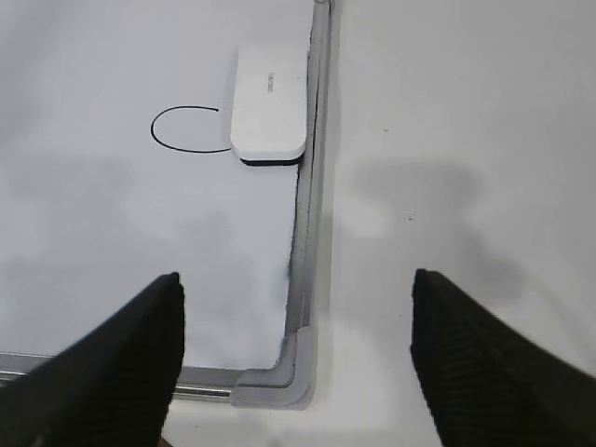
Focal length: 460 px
How far does the camera sit from the blackboard at (x=102, y=242)? Use metres.
0.343

what is distance of the eraser at (x=269, y=102) to the camera
Use metres.
0.377

Between point (x=344, y=239) and point (x=90, y=341), which is nearer the lens?
point (x=90, y=341)

Is point (x=566, y=28) at less than 1 meter from the camera?
yes

Can you measure the blackboard at (x=102, y=242) to point (x=1, y=98)? Use metres.
0.202

what depth is point (x=1, y=98) at
Use metres.
0.428

What depth does the camera see point (x=259, y=197) at? Use metres.
0.362

